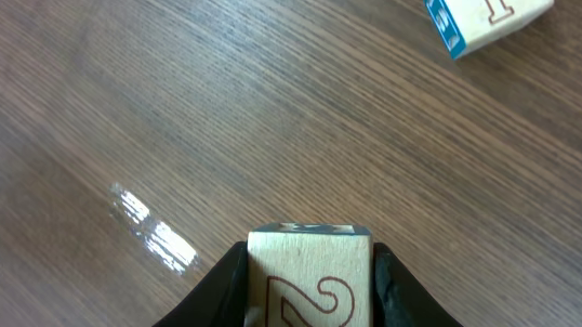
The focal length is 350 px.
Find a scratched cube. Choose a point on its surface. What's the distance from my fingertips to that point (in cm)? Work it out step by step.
Where the fingertips would meet: at (310, 260), depth ≈ 9.5 cm
Scratched cube: at (308, 258), depth ≈ 8.2 cm
Forward = object depth - fingertip depth = 8.2 - 9.5 = -1.3 cm
Right of the fingertips ≈ 0.0 cm
Down from the fingertips ≈ -0.5 cm
Straight-line distance = √(forward² + right² + down²) = √((-1.3)² + 0.0² + (-0.5)²) = 1.4 cm
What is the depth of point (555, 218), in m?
0.140
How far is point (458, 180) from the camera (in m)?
0.149
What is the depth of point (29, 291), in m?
0.207
